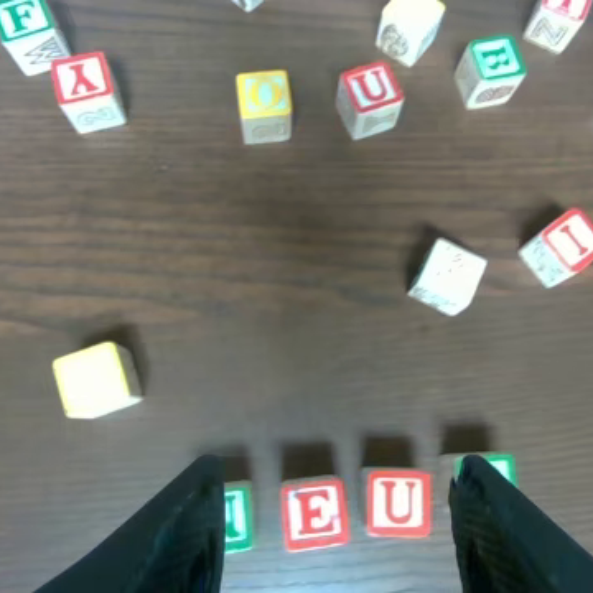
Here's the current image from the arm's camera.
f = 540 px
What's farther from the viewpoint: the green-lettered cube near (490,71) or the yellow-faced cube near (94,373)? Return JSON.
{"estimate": "green-lettered cube"}
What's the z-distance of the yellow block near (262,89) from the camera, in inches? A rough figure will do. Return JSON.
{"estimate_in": 12}
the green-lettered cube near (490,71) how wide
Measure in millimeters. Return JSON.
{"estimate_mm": 42}
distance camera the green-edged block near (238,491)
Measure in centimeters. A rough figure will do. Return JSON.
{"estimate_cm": 26}
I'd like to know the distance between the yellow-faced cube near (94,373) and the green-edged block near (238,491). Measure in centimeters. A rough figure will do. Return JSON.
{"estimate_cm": 9}
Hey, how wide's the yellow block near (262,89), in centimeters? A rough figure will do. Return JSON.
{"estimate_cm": 3}
